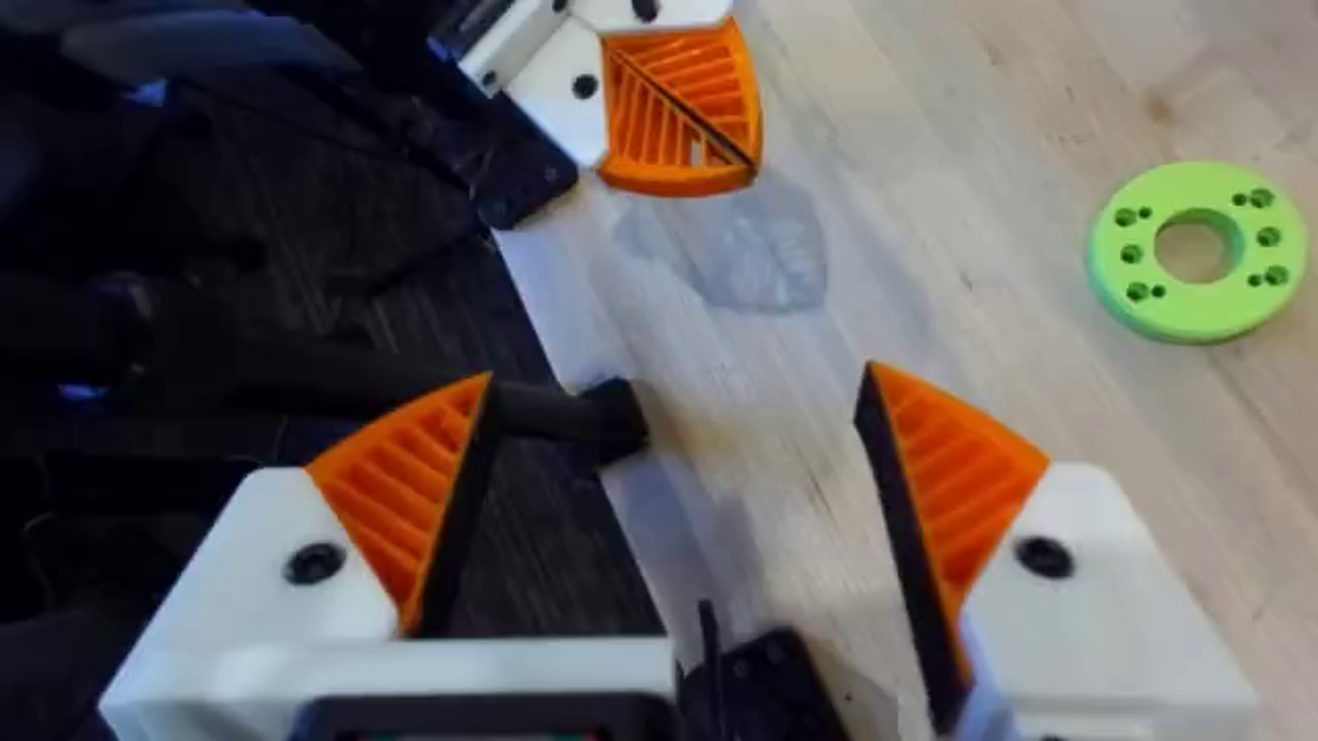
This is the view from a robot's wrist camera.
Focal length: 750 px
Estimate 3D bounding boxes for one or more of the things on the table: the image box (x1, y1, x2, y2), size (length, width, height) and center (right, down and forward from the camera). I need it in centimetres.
- green plastic ring: [1087, 163, 1308, 344]; [8.8, 8.6, 2.0]; [26.0, -5.5, 36.5] cm

